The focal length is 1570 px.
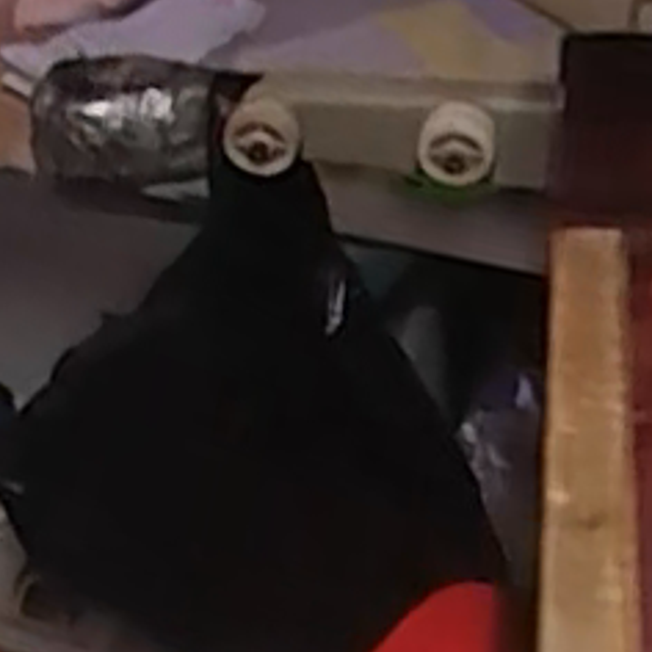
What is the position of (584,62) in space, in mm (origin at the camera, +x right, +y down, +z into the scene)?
(144, -147, 868)

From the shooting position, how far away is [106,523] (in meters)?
1.14

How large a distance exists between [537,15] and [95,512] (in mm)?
510

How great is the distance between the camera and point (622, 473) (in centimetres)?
58.0

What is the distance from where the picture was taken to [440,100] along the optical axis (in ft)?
2.81

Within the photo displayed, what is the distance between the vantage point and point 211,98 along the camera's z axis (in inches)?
34.04

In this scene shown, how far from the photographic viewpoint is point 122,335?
1.05 meters

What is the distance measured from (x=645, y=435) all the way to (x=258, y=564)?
0.56 m

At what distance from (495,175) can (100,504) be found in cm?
41.6

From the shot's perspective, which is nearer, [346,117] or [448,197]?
[346,117]

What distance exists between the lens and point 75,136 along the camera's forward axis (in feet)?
2.85

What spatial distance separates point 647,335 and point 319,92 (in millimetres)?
271

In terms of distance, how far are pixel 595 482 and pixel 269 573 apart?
595 mm

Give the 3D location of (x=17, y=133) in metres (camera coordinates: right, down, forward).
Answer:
(-0.226, -0.141, 1.153)

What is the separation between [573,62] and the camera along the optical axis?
2.865ft

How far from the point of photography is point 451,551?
114.5 centimetres

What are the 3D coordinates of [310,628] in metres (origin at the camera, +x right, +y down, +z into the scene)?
(-0.011, 0.224, 1.162)

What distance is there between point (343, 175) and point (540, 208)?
0.14 metres

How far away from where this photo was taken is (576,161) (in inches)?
31.51
